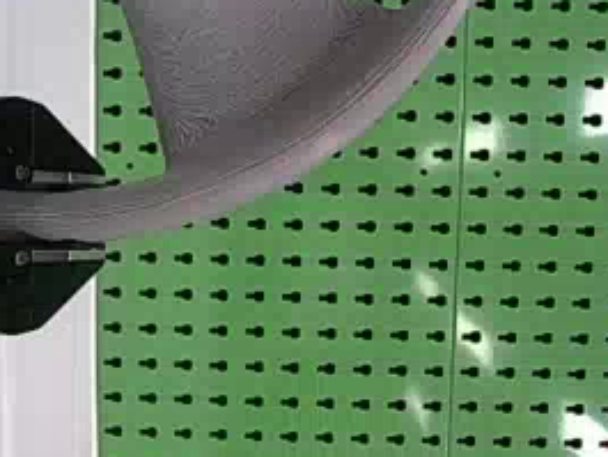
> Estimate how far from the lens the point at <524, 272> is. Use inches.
26.9in.
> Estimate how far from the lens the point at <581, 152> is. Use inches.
26.3in.
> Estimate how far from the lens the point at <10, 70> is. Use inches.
19.0in.
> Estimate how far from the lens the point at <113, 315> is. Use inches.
27.1in.
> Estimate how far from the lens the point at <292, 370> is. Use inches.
27.6in.
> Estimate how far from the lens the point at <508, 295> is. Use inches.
27.0in.
